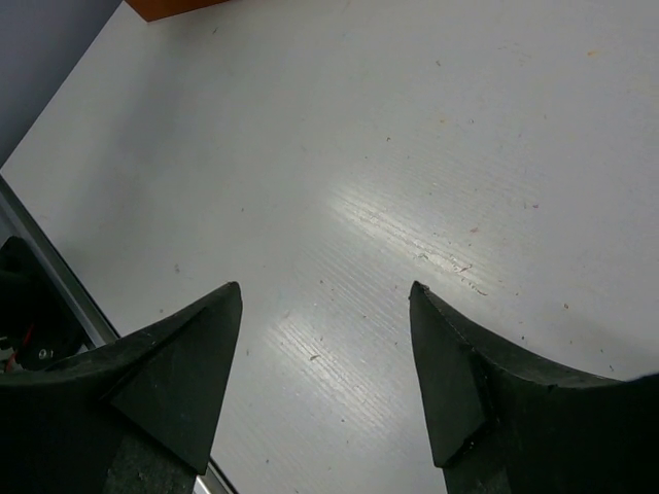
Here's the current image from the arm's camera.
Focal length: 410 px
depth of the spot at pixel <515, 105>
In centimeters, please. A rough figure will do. 29 cm
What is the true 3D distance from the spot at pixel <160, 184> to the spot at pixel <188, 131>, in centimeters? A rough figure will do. 6 cm
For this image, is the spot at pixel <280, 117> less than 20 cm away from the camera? no
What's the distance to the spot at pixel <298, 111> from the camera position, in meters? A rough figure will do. 0.37 m
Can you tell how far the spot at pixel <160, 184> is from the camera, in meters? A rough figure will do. 0.42 m
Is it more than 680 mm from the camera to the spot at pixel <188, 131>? no
